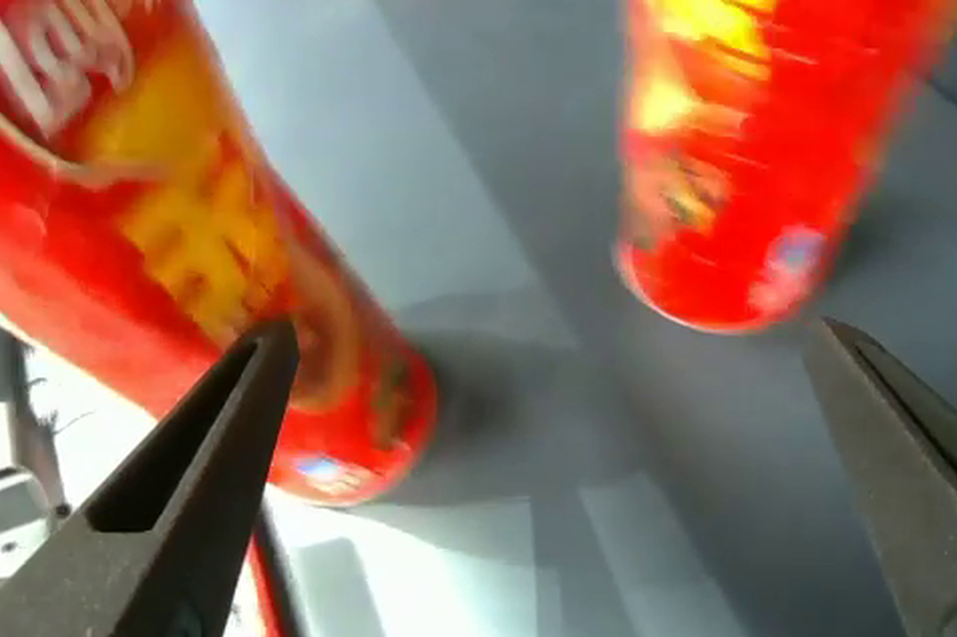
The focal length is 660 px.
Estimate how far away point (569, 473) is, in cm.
21.4
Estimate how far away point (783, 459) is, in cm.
20.4
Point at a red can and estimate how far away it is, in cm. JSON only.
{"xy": [71, 189], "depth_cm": 9.5}
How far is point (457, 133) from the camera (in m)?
0.284
